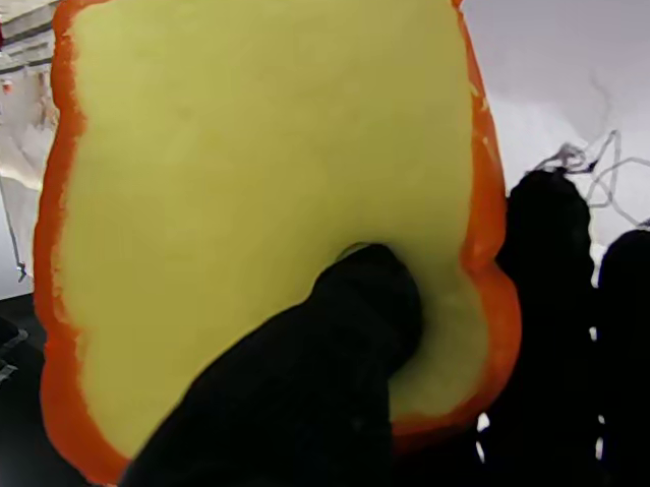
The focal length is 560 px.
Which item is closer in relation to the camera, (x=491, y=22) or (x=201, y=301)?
(x=201, y=301)

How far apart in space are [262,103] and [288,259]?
1.34 inches

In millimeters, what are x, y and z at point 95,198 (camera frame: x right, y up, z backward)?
(-50, 10, -133)

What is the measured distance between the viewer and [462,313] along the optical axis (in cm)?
9.9

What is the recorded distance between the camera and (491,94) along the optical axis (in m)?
0.68

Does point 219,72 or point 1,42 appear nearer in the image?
point 219,72

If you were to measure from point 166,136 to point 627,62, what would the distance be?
569 millimetres

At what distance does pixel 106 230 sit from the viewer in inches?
5.16

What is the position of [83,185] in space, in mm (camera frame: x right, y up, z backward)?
(-53, 13, -135)

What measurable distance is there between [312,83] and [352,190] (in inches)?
0.98

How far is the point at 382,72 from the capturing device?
112 mm

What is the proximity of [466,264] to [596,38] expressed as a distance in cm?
58.4

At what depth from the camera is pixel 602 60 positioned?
1.850 feet

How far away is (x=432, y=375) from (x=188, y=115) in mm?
77

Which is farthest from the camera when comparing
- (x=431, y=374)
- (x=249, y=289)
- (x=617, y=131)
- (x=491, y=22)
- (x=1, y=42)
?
(x=1, y=42)

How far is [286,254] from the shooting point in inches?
4.63

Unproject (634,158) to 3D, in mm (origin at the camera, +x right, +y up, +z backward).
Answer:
(332, 92, -554)

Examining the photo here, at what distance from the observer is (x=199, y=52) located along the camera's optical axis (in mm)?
130

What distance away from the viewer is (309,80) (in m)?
0.12

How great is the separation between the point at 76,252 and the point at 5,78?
2543mm

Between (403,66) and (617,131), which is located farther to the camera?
(617,131)

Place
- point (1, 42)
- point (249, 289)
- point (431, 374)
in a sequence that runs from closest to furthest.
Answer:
point (431, 374), point (249, 289), point (1, 42)

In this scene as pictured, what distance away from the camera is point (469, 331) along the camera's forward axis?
0.322 feet
